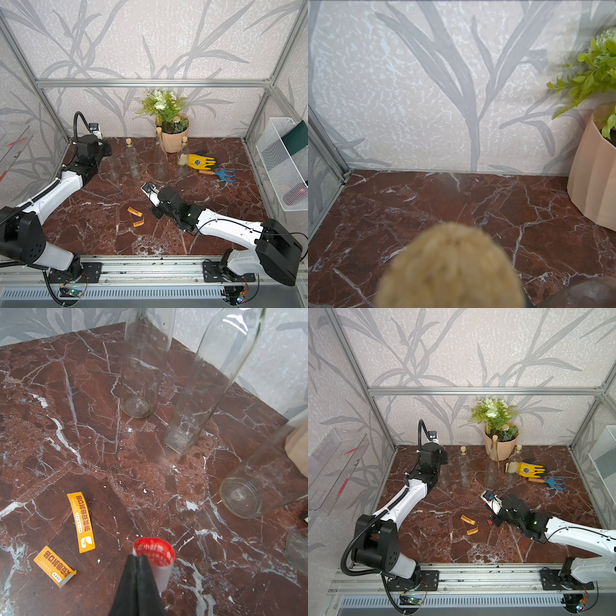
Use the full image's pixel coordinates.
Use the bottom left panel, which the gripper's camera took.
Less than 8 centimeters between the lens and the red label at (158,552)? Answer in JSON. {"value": false}
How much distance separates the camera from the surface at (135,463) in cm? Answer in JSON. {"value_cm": 30.3}
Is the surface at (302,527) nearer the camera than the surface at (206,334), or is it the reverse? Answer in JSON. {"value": "surface at (206,334)"}
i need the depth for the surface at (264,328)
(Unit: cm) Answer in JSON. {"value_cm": 45.0}
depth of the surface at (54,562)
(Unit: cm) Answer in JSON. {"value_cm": 20.3}
